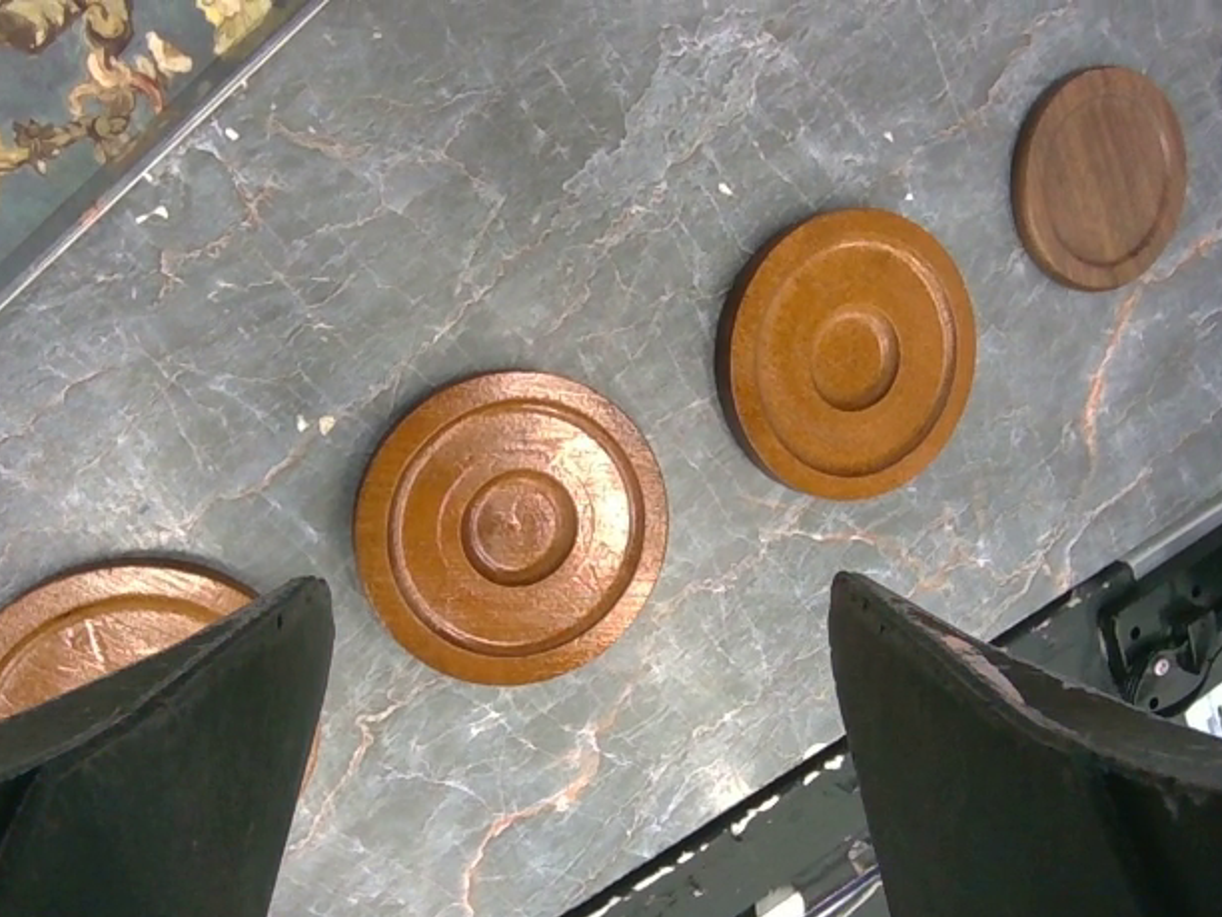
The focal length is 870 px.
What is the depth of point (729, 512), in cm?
33.0
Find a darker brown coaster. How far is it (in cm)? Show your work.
Location: (512, 504)
Edge pixels: (354, 528), (665, 528)
Apparent span = 665 − 354 = 311 px
Actual span ≈ 10.8 cm
Distance = focal length × actual span ÷ apparent span = 870 × 10.8 ÷ 311 = 30.2 cm
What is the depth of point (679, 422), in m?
0.318
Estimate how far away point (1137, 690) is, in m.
0.398
